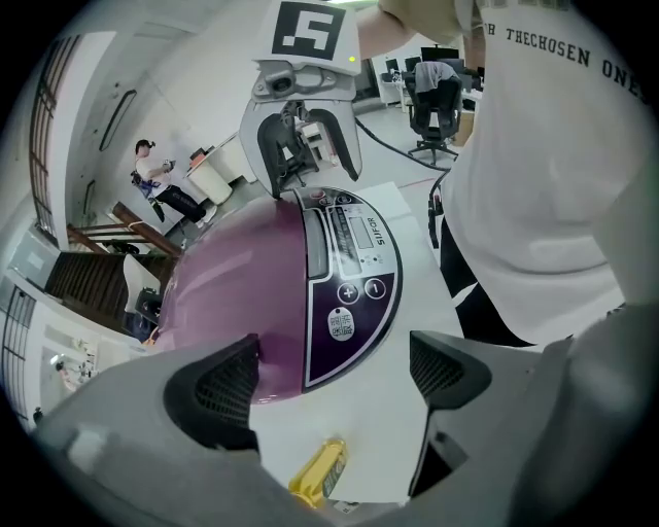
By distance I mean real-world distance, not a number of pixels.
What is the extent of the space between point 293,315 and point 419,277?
0.931 ft

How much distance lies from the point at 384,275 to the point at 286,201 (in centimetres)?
13.6

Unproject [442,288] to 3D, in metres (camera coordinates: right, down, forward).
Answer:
(0.219, 0.060, 0.269)

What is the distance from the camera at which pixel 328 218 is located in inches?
5.82

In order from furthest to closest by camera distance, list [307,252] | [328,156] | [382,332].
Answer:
1. [328,156]
2. [307,252]
3. [382,332]

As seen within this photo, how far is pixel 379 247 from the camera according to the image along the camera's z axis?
128 millimetres

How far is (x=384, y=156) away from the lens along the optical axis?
1.840 m

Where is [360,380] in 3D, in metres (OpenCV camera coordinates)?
(0.052, 0.222, 0.239)

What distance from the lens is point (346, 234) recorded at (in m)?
0.135

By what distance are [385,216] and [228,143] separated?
2.506 metres

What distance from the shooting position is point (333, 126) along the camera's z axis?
137mm

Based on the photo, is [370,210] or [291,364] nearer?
[291,364]

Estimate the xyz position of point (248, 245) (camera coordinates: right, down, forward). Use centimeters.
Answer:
(-6.6, -1.1, 11.3)

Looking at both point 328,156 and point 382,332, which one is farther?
point 328,156

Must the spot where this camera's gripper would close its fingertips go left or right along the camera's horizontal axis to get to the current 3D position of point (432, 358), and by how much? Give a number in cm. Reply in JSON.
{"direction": "right", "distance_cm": 3.6}

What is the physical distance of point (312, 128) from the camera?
1681mm

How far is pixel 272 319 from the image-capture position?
0.101 metres

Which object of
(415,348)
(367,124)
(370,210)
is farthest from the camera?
(367,124)

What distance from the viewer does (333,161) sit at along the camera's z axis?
81.01 inches

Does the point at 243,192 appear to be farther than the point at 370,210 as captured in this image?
Yes

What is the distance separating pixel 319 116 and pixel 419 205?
149.2cm

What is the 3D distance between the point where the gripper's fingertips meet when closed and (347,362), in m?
0.026

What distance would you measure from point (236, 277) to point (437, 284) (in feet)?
1.092

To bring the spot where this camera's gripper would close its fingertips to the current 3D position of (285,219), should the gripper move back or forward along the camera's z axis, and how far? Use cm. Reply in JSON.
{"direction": "forward", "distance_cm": 4.1}

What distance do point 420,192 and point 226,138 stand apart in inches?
109.53

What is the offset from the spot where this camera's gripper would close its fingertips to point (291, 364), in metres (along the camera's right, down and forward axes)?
(-0.034, 0.016, -0.022)

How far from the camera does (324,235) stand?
13.5cm
